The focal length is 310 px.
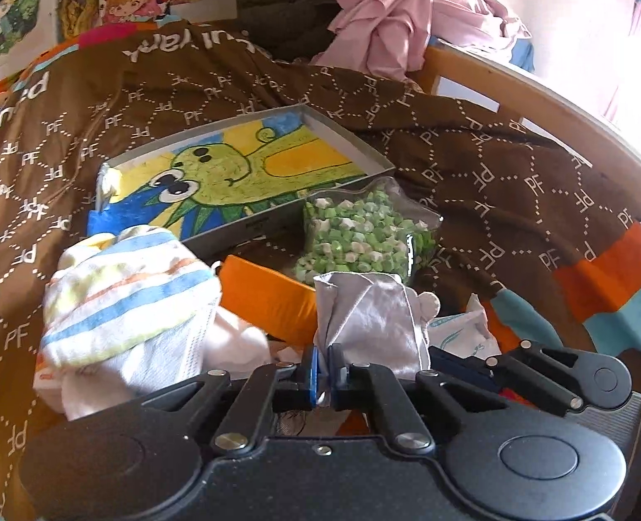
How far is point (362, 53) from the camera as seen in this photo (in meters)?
0.492

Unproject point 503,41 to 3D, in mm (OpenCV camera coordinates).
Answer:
(418, -515, 488)

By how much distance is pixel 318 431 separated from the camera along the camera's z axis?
0.189 m

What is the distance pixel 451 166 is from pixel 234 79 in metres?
0.445

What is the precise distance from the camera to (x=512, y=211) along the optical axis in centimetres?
32.2

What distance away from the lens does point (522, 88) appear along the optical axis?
37.8 cm

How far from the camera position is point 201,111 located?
49.0 centimetres

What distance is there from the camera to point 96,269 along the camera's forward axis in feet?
0.548

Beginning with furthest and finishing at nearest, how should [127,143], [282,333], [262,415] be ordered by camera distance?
[127,143] → [282,333] → [262,415]

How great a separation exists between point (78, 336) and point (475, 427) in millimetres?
173

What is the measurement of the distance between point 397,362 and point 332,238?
16.5 centimetres

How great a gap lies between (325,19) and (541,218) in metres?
0.656

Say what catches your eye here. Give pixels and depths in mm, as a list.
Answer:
- brown blanket (506, 191): 334 mm
- light grey cloth (369, 319): 153 mm
- orange container (265, 298): 212 mm
- striped towel (124, 289): 153 mm
- white packet (459, 335): 223 mm
- grey box (348, 140): 434 mm

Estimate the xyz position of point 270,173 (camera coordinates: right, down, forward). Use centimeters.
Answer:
(-6.8, -11.9, 41.0)

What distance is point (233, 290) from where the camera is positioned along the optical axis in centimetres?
21.7

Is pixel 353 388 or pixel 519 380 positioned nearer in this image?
pixel 353 388

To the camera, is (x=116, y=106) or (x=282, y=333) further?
(x=116, y=106)

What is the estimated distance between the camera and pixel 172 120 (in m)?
0.471
